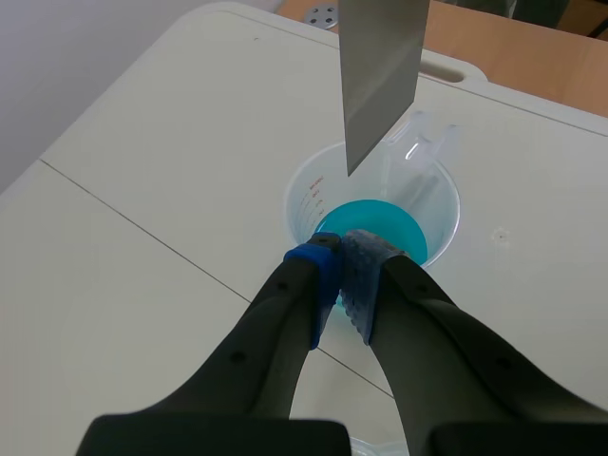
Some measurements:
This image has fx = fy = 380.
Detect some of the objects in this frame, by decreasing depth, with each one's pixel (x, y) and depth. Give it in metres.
- gray metal plate: [325, 15], 0.732 m
- clear plastic measuring cup: [405, 171], 0.235 m

